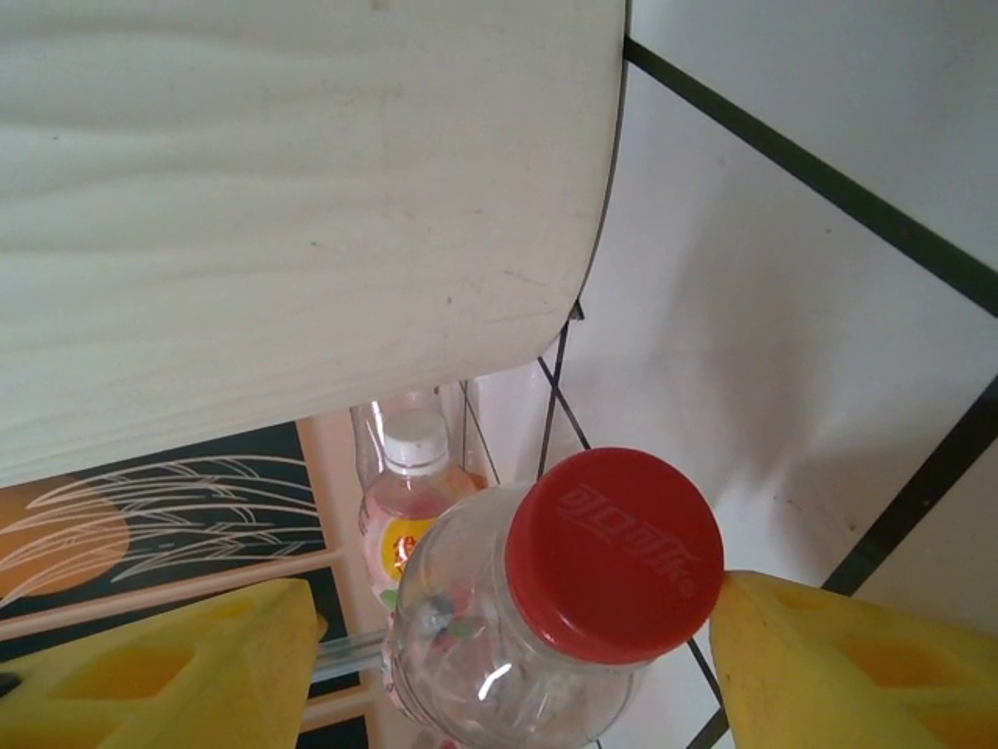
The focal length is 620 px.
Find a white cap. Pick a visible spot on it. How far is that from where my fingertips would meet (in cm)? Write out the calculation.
Where the fingertips would meet: pixel (512, 608), depth ≈ 9.3 cm
White cap: pixel (417, 451), depth ≈ 28.0 cm
Forward = object depth − fingertip depth = 28.0 − 9.3 = 18.7 cm
Right of the fingertips ≈ -3.9 cm
Down from the fingertips ≈ -0.2 cm
Distance = √(forward² + right² + down²) = √(18.7² + (-3.9)² + (-0.2)²) = 19.1 cm
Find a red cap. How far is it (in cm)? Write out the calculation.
Position in the image: (615, 553)
Edges: (516, 605), (710, 508)
Size in the image = √((710 − 516)² + (605 − 508)²) = 217 px
Actual size ≈ 3.1 cm
Distance = focal length × actual size / size in the image = 620 × 3.1 / 217 = 8.9 cm
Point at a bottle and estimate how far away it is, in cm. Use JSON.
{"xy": [421, 482], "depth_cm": 29.0}
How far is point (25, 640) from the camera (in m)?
0.74
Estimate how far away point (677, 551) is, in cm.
8.4
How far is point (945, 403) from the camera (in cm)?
6.9
